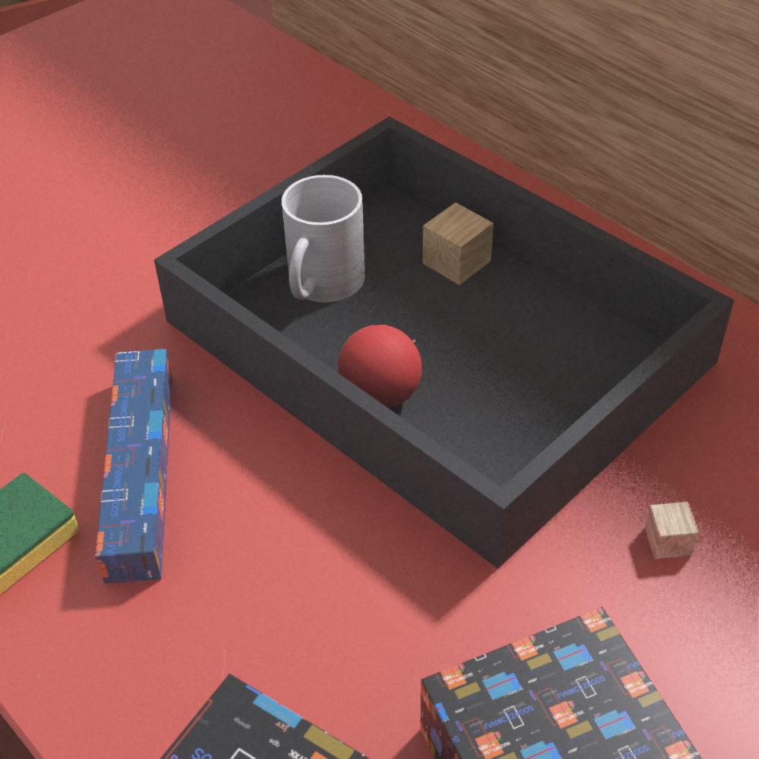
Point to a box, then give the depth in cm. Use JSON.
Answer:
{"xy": [136, 469], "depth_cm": 91.2}

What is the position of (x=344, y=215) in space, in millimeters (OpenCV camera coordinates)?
(-33, -154, 1096)

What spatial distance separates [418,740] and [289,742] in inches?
9.91

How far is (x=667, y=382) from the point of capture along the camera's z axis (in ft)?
3.143

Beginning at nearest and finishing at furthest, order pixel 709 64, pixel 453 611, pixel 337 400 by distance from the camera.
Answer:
pixel 453 611 < pixel 337 400 < pixel 709 64

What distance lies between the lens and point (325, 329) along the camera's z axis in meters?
1.065

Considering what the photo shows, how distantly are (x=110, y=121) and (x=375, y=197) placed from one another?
33.3cm

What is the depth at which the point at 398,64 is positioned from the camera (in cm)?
158.3

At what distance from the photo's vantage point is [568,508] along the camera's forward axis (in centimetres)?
92.4

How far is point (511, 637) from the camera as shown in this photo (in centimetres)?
84.4

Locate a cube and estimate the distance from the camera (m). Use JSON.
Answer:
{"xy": [457, 243], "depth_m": 1.073}

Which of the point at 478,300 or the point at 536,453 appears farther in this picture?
the point at 478,300

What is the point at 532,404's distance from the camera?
3.271 feet

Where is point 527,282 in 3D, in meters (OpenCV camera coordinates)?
(0.140, -0.092, 1.104)

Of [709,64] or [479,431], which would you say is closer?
[479,431]

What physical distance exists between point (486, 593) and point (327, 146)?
0.588 metres

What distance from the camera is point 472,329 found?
41.81 inches

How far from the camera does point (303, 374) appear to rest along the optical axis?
94.0 centimetres

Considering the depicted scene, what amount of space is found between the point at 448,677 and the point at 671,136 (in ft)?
2.498
